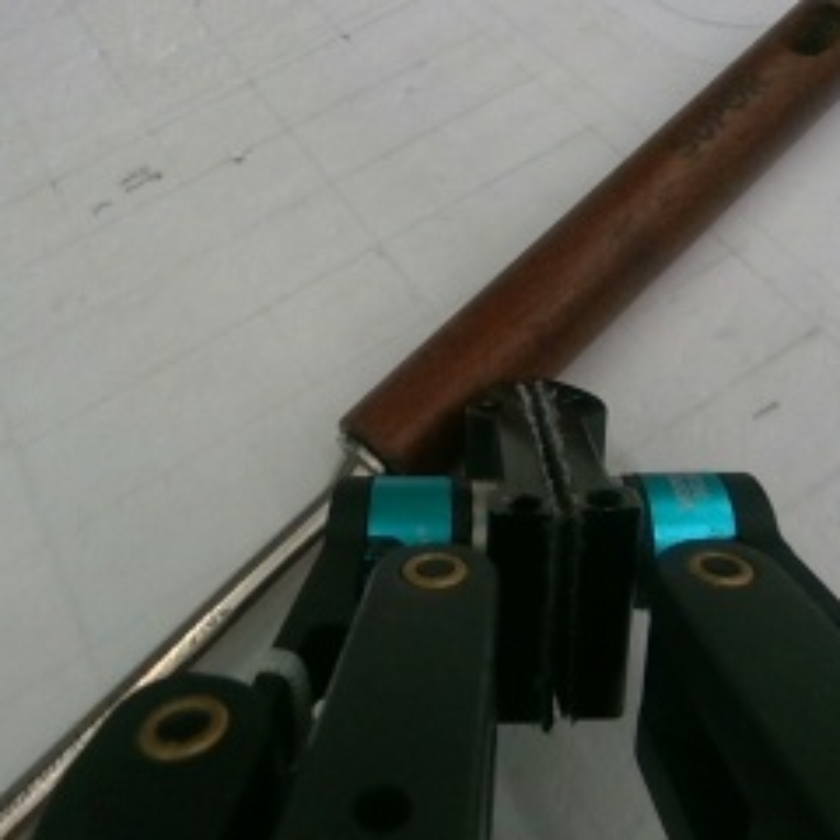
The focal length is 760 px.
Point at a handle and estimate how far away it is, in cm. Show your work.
Position in the image: (568, 288)
Opposite edges: (596, 191), (664, 266)
Span in pixels = sqrt((664 - 596)**2 + (266 - 191)**2) = 101 px
Real span ~ 1.6 cm
Depth = focal length * real span / span in pixels = 760 * 1.6 / 101 = 12.0 cm
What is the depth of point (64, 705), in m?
0.102
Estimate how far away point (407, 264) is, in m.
0.133
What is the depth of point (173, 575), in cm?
10.9
